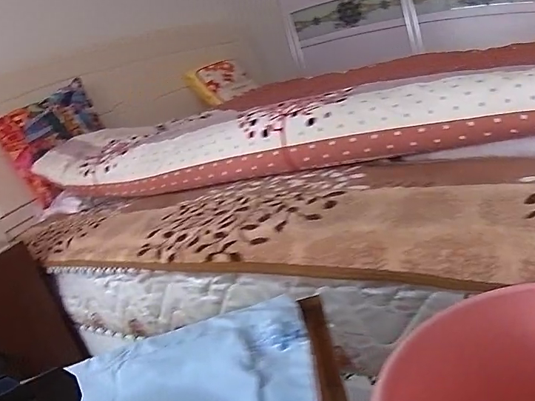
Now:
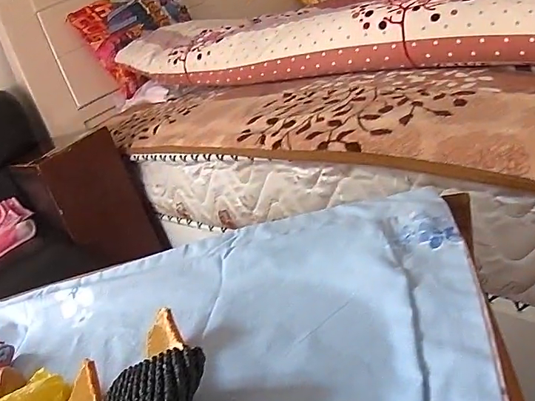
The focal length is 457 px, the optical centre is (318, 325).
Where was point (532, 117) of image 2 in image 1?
[391, 211]
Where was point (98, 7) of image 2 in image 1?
[16, 116]
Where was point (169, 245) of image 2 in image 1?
[87, 354]
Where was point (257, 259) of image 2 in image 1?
[143, 370]
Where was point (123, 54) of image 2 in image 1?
[39, 165]
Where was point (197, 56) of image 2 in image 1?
[105, 168]
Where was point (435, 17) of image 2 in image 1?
[311, 121]
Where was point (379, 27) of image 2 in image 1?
[263, 135]
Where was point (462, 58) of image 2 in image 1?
[337, 158]
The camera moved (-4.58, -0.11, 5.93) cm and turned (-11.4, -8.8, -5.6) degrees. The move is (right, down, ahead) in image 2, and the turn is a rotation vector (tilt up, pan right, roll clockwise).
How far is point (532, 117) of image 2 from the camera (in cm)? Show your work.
In image 1: (391, 211)
Lens distortion: too large to triangulate
Depth by eye ≈ 42.0 cm
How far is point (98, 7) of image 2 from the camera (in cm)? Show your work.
In image 1: (16, 116)
Lens distortion: too large to triangulate
Depth by eye ≈ 105.7 cm
